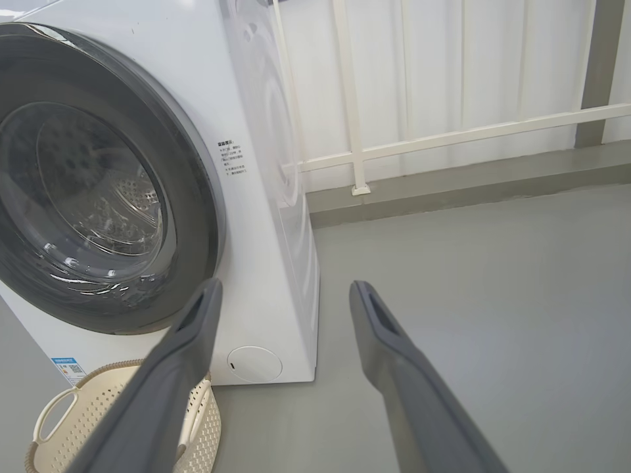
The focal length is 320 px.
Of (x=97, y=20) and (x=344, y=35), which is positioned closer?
(x=97, y=20)

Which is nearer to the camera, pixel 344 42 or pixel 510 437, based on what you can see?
pixel 510 437

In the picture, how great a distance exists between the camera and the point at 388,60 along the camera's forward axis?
114.4cm

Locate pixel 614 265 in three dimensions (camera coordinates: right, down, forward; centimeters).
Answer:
(69.8, 6.7, 81.6)

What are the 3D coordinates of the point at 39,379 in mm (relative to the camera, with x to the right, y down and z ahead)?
(-722, 378, 750)

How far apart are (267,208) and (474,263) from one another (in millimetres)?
684

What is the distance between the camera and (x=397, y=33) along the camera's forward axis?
1.105 m

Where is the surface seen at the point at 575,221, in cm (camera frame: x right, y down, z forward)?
(76.1, -4.3, 102.2)

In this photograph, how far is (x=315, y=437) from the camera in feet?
1.769

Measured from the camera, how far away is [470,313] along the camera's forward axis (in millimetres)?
751

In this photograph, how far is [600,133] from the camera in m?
1.256

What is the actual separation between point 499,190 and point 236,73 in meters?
1.117

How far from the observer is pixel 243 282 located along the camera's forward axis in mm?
512

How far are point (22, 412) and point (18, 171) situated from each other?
0.603 metres

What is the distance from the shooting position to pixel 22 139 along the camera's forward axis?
438 mm

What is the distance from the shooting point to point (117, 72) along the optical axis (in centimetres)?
34.0

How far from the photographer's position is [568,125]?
128.8 centimetres

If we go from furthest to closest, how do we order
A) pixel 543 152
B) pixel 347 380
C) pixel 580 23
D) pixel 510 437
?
1. pixel 543 152
2. pixel 580 23
3. pixel 347 380
4. pixel 510 437

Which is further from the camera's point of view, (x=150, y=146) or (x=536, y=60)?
(x=536, y=60)

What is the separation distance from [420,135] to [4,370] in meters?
1.560

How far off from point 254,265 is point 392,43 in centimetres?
100.1

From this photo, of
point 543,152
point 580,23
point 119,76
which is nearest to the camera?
point 119,76

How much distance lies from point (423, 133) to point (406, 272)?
616 mm
